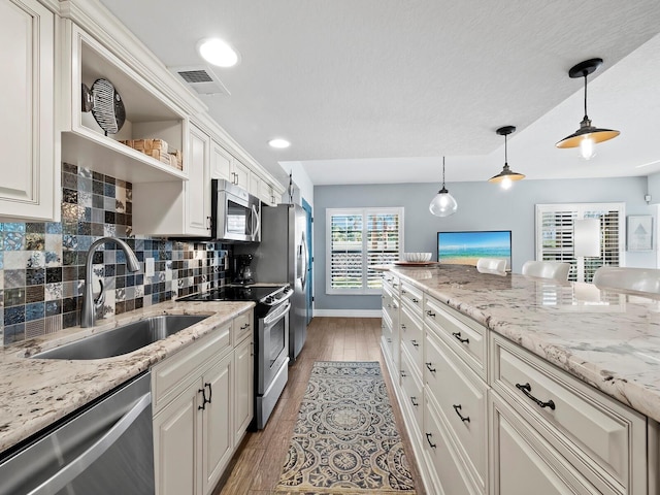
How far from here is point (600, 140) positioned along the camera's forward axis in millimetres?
1924

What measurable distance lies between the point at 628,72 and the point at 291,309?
3414 millimetres

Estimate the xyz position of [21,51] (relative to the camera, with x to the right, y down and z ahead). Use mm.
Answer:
(-970, -617, 922)

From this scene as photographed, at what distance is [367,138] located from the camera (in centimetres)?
257

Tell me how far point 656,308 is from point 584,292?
369 mm

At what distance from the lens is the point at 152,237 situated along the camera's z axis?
197 centimetres

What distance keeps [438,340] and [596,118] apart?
3108 mm

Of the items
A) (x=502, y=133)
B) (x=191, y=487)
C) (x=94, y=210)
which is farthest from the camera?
(x=502, y=133)

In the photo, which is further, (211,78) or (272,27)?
(211,78)

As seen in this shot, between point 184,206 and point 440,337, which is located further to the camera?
point 184,206

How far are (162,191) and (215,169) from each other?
1.67 feet

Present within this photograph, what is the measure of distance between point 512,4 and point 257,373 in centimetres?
241

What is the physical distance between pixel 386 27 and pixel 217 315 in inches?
63.3

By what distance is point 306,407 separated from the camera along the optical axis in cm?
236

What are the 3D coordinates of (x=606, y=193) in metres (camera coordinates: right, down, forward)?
(5.18, -1.01, 5.49)

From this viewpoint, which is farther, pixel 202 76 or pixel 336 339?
pixel 336 339

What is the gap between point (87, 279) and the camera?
4.33ft

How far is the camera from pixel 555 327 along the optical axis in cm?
73

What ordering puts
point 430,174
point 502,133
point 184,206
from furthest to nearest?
point 430,174, point 502,133, point 184,206

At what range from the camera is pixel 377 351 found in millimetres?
3709

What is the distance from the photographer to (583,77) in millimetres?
1676

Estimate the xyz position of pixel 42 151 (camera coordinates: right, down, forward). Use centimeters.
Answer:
(-95, -32, 97)

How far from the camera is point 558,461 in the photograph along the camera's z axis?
0.61 m
